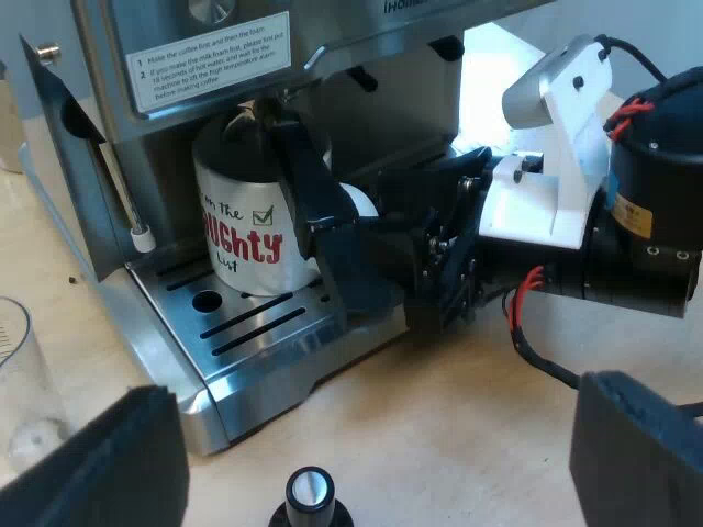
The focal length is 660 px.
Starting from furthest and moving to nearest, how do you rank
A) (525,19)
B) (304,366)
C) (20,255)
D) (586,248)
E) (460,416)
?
(525,19) → (20,255) → (460,416) → (304,366) → (586,248)

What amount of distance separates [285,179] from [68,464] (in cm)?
22.8

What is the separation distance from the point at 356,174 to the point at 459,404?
0.195m

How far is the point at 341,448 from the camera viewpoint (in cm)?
42.6

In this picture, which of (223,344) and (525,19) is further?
(525,19)

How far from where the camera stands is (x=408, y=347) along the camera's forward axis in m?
0.484

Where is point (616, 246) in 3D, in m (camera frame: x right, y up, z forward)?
(0.123, 0.016, 0.321)

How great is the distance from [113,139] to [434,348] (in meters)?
0.290

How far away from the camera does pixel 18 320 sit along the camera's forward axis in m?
0.352

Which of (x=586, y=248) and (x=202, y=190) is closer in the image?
(x=586, y=248)

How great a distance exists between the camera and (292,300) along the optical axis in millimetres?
434

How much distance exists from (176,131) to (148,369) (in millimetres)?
143

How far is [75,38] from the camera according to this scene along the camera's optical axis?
0.232 metres

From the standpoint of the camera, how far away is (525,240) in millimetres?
331

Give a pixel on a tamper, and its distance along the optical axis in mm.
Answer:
(311, 495), 333 mm

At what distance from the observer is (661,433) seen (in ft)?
0.300

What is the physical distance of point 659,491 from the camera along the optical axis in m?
0.090

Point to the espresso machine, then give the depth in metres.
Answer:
(209, 55), 0.257 metres

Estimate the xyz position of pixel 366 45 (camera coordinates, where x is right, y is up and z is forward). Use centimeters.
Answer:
(0.3, 10.9, 31.0)

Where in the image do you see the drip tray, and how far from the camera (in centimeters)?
[236,318], 42.2 centimeters
